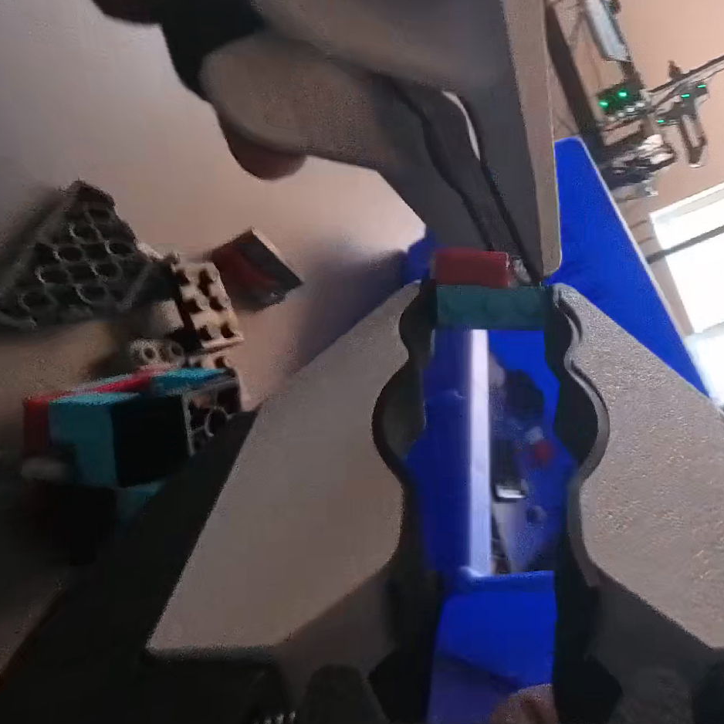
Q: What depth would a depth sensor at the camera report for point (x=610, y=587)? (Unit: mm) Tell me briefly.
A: Estimated at 66 mm.
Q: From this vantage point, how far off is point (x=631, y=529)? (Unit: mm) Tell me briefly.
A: Close to 72 mm.
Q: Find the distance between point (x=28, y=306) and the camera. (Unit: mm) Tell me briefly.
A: 159 mm from the camera.
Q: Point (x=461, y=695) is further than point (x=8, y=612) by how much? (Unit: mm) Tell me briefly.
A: Approximately 91 mm.
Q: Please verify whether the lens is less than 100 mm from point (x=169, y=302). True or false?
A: false
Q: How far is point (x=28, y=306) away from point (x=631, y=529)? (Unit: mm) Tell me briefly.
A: About 139 mm, straight-line.
